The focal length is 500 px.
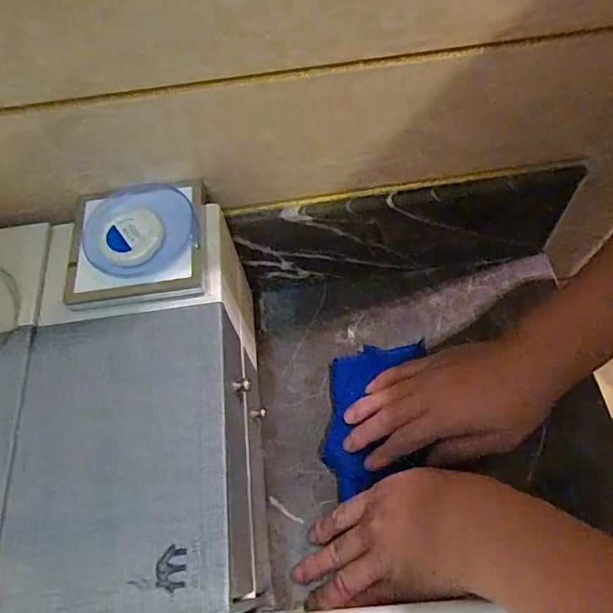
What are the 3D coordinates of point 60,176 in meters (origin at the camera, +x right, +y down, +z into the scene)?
(-0.167, -0.089, 0.343)

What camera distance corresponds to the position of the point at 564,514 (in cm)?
24.9

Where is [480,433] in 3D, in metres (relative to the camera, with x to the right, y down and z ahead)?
(0.119, 0.087, 0.344)

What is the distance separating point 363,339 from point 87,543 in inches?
10.28

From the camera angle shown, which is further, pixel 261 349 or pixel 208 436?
pixel 261 349

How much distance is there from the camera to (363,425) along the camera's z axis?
1.255 feet

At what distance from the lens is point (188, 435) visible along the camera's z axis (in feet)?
0.911

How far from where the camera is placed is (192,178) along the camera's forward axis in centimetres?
35.4

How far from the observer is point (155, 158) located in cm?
33.7

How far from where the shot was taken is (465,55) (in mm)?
290

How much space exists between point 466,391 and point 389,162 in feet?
0.562

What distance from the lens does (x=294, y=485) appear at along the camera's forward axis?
0.388 m

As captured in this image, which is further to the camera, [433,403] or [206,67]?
[433,403]

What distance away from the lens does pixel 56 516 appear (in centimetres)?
26.3

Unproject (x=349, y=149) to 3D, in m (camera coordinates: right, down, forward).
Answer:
(0.029, -0.108, 0.344)

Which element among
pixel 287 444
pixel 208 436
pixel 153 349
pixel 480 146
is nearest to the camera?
pixel 208 436

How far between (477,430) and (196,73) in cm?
28.7

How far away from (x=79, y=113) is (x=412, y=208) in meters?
0.240

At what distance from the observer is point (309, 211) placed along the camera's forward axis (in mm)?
384

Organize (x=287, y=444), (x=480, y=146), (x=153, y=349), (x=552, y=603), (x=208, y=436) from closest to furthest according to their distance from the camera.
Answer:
(x=552, y=603)
(x=208, y=436)
(x=153, y=349)
(x=480, y=146)
(x=287, y=444)

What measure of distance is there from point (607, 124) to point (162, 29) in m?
0.297

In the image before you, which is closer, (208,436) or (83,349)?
(208,436)

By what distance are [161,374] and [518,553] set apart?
21.2 centimetres
